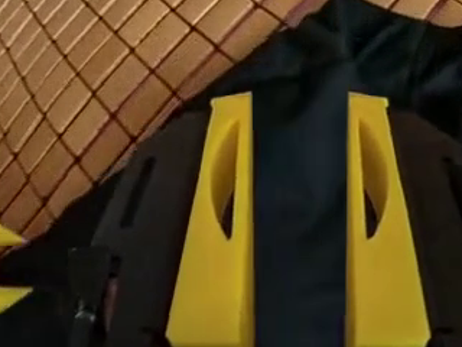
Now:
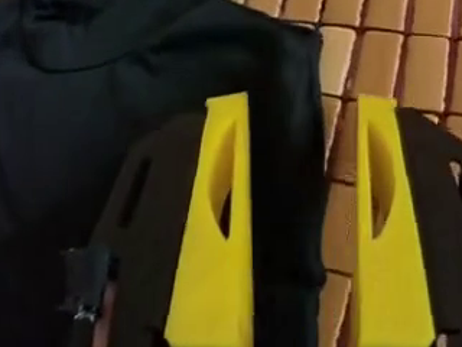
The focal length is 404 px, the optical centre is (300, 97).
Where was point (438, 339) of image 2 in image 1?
on the gripper
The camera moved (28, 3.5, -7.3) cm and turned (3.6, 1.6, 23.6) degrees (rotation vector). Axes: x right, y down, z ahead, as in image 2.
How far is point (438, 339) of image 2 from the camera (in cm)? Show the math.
Match in image 1: it moves with the camera, so can't triangulate
Depth: about 5.8 cm
